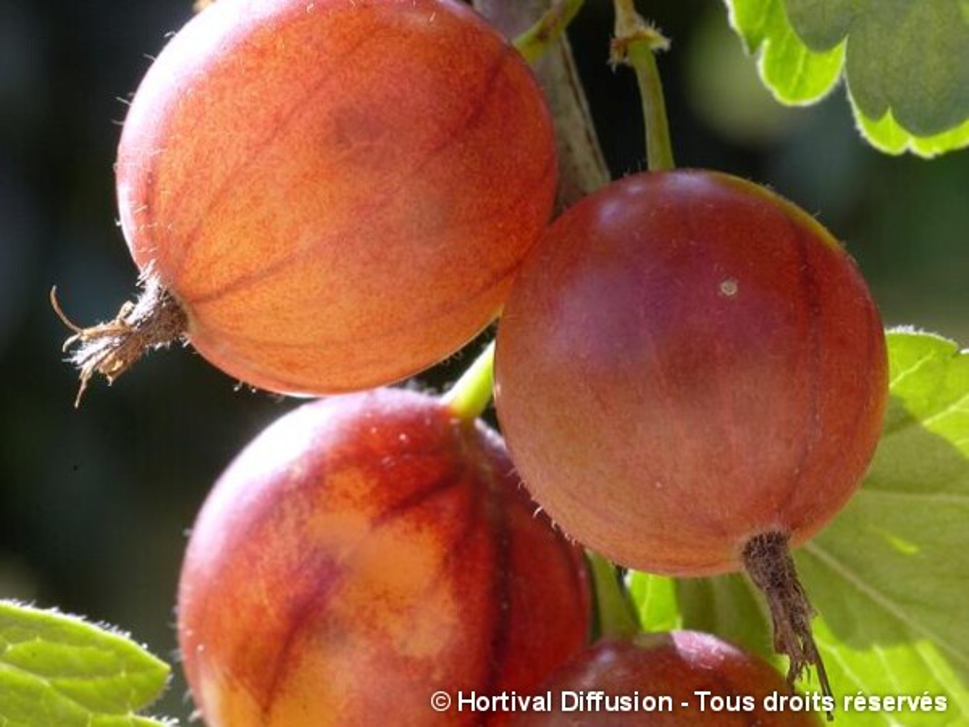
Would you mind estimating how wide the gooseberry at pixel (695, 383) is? It's about 1.9 centimetres across.
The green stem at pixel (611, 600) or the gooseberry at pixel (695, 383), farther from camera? It would be the green stem.
